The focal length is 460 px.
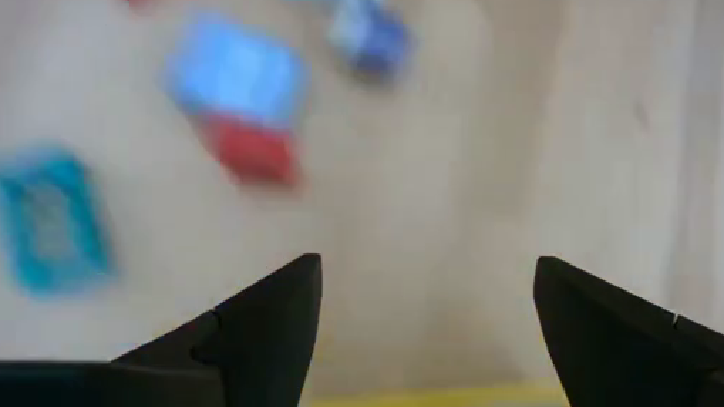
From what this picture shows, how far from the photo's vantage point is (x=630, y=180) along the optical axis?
278 millimetres

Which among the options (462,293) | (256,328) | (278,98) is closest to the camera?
(256,328)

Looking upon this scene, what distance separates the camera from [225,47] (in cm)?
23.0

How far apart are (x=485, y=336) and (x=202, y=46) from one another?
0.21 meters

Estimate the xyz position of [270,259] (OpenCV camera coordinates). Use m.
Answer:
(-0.048, 0.030, 0.247)

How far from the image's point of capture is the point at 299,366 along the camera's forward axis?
0.09 metres

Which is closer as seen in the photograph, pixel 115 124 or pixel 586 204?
pixel 115 124

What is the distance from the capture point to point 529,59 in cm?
28.2

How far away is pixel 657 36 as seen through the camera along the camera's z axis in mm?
296

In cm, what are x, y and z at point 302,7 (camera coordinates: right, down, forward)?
(-3.5, -11.5, 26.9)

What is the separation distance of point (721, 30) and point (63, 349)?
0.45 meters

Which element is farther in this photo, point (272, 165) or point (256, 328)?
point (272, 165)

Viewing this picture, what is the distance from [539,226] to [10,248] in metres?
0.27

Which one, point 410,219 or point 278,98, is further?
point 410,219

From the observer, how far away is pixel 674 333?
0.07 metres

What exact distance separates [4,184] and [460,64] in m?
0.24

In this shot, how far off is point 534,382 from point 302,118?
19.6 centimetres

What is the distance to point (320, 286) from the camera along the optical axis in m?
0.11

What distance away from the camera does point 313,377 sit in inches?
9.47

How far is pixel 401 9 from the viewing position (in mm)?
276

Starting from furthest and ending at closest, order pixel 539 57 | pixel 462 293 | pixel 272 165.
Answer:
pixel 539 57, pixel 462 293, pixel 272 165

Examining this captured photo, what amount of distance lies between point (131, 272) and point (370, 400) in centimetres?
13.9

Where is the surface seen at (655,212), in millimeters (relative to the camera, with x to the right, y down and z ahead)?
(182, 6, 277)
